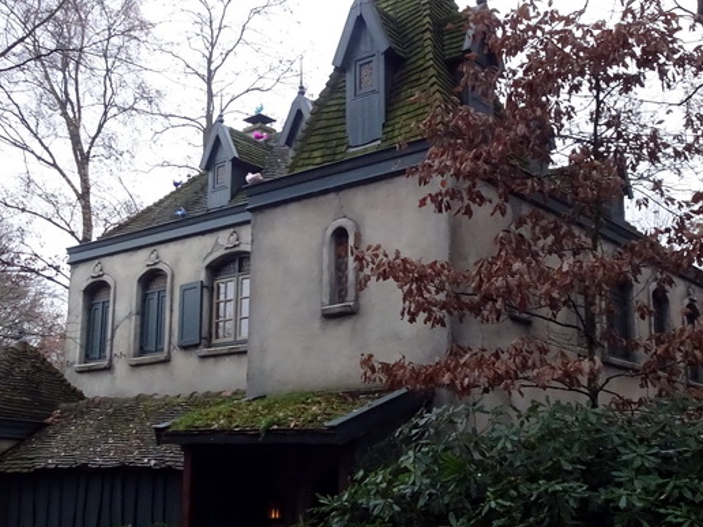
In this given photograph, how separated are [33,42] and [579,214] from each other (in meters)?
6.83

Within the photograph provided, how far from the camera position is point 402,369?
9.57m

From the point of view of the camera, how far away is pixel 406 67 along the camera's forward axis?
13.7 m

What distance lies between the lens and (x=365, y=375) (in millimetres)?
10373

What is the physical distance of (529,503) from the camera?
5.65m

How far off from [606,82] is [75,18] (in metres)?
14.2

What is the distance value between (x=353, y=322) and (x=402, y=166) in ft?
6.95

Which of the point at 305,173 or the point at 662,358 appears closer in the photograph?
the point at 662,358

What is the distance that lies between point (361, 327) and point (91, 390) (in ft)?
26.9

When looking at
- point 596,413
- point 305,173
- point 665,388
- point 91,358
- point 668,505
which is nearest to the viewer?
point 668,505

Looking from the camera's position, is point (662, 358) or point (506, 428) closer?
point (506, 428)

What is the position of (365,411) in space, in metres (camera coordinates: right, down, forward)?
(0.16, 1.70, 10.82)

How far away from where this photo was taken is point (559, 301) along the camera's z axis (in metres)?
8.67

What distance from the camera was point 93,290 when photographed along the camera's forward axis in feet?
62.7

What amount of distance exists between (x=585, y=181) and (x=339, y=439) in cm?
385

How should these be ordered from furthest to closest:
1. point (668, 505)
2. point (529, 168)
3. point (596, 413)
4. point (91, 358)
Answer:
point (91, 358)
point (529, 168)
point (596, 413)
point (668, 505)

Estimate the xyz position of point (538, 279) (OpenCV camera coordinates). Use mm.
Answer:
(1683, 153, 8708)

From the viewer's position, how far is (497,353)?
29.5ft

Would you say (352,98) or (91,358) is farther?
(91,358)

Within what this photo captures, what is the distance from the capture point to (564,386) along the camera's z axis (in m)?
9.27

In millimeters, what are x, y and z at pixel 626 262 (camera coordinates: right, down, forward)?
(2481, -6, 8812)

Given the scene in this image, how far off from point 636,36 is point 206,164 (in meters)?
10.8

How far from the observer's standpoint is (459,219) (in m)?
12.0
